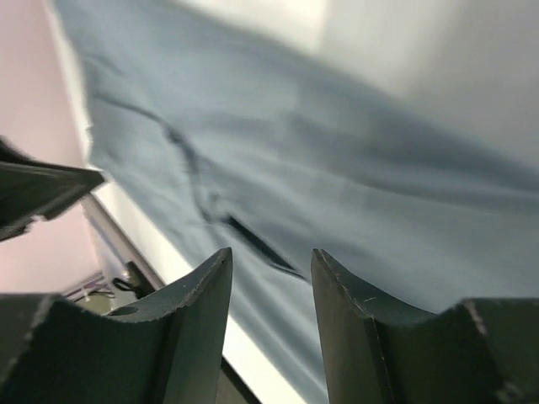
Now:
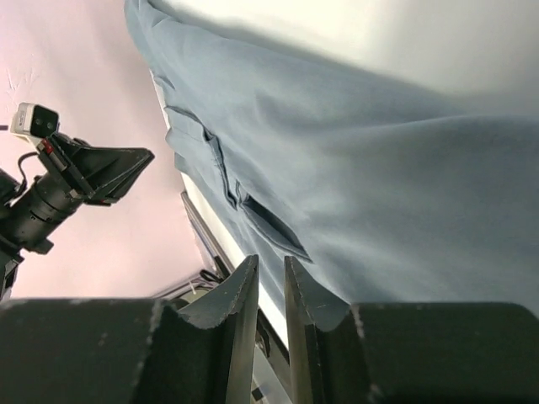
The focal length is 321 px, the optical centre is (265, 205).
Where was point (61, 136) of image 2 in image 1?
out of view
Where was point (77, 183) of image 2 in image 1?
out of view
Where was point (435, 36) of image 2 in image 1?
[514, 101]
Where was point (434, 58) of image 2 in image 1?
[507, 119]
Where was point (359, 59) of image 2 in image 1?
[413, 101]
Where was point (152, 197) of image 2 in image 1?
hidden
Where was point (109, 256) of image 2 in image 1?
out of view
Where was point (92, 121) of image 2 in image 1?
out of view
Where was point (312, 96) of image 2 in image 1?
[343, 125]
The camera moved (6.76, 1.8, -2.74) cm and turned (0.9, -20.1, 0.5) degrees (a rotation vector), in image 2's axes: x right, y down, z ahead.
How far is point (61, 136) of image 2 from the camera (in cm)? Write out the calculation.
Same point in image 1: out of view, so can't triangulate
Depth ≈ 41.4 cm
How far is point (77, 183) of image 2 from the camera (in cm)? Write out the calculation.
Same point in image 1: out of view, so can't triangulate
Depth ≈ 40.5 cm
